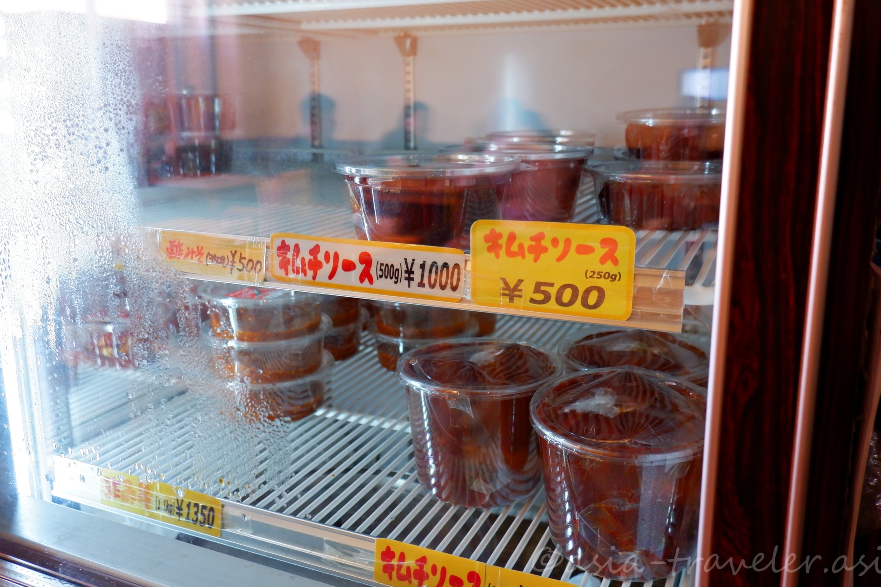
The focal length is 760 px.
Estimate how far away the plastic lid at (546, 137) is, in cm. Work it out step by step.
Endpoints: (487, 133), (594, 138)
Physical size ~ 12.8 cm
Size in the image = sqrt((594 - 487)**2 + (138 - 133)**2) = 107 px
Depth = focal length * physical size / size in the image = 760 * 12.8 / 107 = 90.9 cm
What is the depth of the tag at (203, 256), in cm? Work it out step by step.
Endpoints: (158, 249), (266, 261)
Physical size ~ 8.0 cm
Size in the image = sqrt((266 - 158)**2 + (261 - 249)**2) = 109 px
Depth = focal length * physical size / size in the image = 760 * 8.0 / 109 = 55.8 cm
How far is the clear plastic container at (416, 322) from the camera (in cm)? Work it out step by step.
Endpoints: (370, 314), (474, 324)
Physical size ~ 12.7 cm
Size in the image = sqrt((474 - 370)**2 + (324 - 314)**2) = 104 px
Depth = focal length * physical size / size in the image = 760 * 12.7 / 104 = 92.8 cm
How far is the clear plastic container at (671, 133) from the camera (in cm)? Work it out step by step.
Endpoints: (617, 118), (725, 118)
Physical size ~ 10.5 cm
Size in the image = 725 - 617 = 108 px
Depth = focal length * physical size / size in the image = 760 * 10.5 / 108 = 73.9 cm
